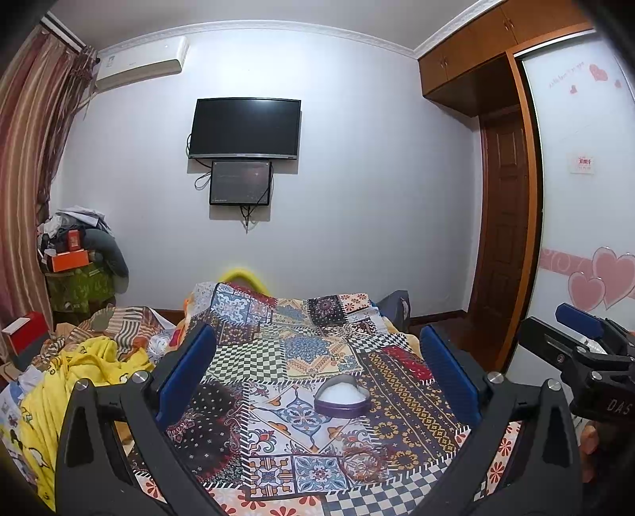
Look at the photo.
Input: Relative to the camera, is the TV at (x=244, y=129) nearer than the purple heart-shaped box at (x=342, y=400)?
Output: No
Input: Tell me if the point at (x=248, y=283) is beyond 2.8 m from the camera.
Output: No
Input: Is the point at (x=451, y=385) less than 0.05 m out from the lens?
Output: No
Input: Quick one: the patchwork quilt at (x=278, y=357) nearer the lens than the wooden door at (x=504, y=238)?
Output: Yes
Input: What is the depth separation between the point at (x=240, y=334) and the point at (x=464, y=233), the farther of the two (m)?
Output: 1.29
Input: Say the depth of the point at (x=130, y=202). Measure in m.
Output: 1.32
Input: Work out how far the point at (x=384, y=301) is from the camera's viewpoint. Measure in m.
Output: 1.73
Input: Does the point at (x=138, y=113) sit beyond the 0.9 m mark from the camera?
Output: Yes
